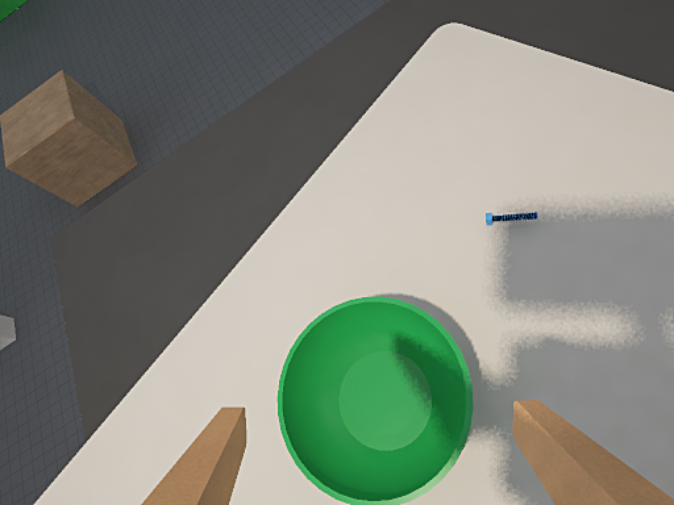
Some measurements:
What's the camera depth reading for pixel <140, 59>? Pixel <140, 59> appears at a camera distance of 68.9 in.
Give me the range from the camera to the bowl located at <375, 401>. Measured from the camera, the bowl located at <375, 401> is 10.4 in away.
Is it more than 5.7 in from the camera to the bolt located at <510, 217>? Write 1 for yes and 0 for no. 1
Quick sanity check: pixel <643, 363> more than 20 in out from the camera? Write 1 for yes and 0 for no. 0
I want to know how far pixel <25, 245> is from the camera. In camera coordinates, pixel <25, 245> has a depth of 61.2 in.
